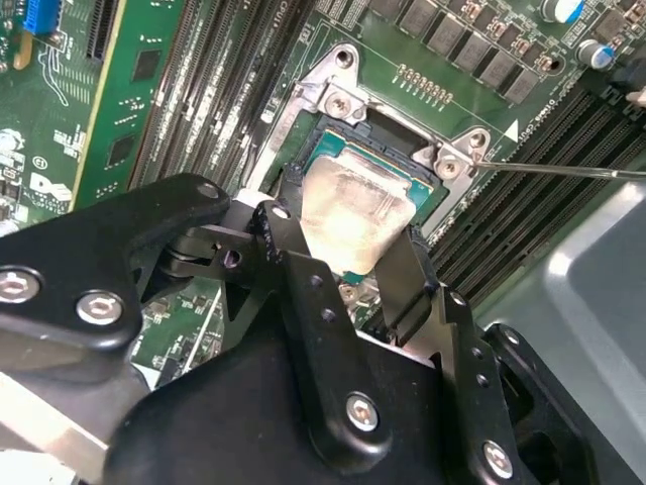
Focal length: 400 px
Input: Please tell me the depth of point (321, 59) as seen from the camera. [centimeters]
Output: It's about 12.9cm away.
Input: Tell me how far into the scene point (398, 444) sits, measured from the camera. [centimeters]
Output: Estimated at 6.8cm.
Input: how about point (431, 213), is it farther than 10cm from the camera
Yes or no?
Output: Yes
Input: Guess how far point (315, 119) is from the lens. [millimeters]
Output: Maybe 139mm.
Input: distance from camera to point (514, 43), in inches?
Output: Point (514, 43) sits about 4.9in away.
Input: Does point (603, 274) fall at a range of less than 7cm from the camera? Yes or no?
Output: No
